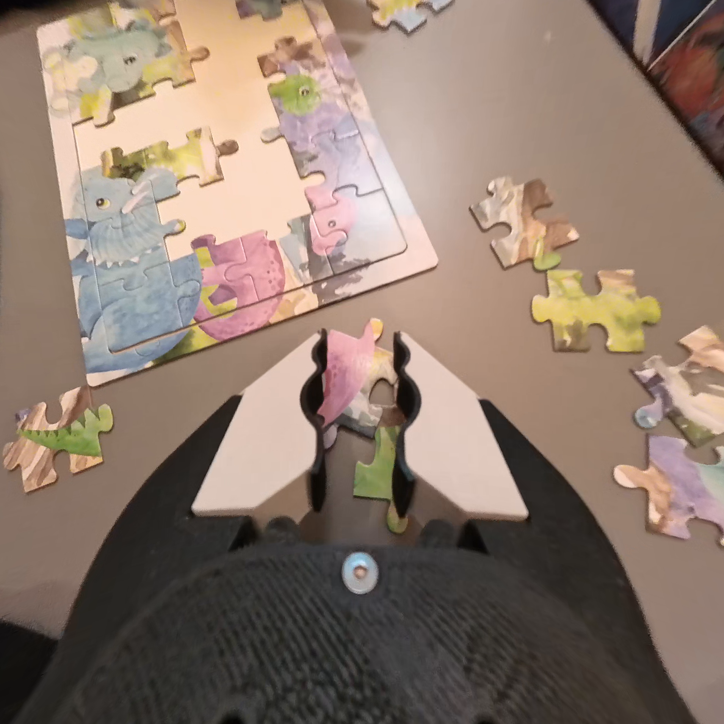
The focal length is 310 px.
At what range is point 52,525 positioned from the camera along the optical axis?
0.534 feet

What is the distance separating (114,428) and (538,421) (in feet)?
0.76

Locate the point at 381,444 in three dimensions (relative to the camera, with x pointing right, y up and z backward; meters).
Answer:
(0.010, -0.043, -0.160)

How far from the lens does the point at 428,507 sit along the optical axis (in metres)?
0.07

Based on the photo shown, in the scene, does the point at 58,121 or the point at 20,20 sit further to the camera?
the point at 20,20

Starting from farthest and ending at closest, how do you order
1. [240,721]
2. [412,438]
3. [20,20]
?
[20,20]
[412,438]
[240,721]

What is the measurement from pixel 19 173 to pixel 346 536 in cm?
32.4

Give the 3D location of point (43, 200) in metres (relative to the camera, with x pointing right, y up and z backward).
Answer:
(-0.216, 0.109, -0.207)

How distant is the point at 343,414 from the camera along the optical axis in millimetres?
164

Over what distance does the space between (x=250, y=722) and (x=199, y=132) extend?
28.3 cm

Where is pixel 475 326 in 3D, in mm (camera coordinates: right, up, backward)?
(64, 19, -170)

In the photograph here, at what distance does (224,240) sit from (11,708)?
0.25 meters

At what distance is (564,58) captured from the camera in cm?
20.3

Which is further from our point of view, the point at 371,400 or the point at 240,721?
the point at 371,400

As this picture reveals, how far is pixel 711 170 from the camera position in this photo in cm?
17.9

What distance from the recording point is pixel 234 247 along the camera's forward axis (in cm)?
19.0

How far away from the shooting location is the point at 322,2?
228 millimetres

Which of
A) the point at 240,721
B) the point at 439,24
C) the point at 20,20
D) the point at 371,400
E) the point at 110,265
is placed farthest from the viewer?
the point at 20,20

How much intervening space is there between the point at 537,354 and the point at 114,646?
183 mm

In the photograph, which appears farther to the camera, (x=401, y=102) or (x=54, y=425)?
(x=401, y=102)

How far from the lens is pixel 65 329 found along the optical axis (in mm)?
186

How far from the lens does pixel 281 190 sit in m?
0.20

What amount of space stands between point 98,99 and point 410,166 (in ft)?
0.77
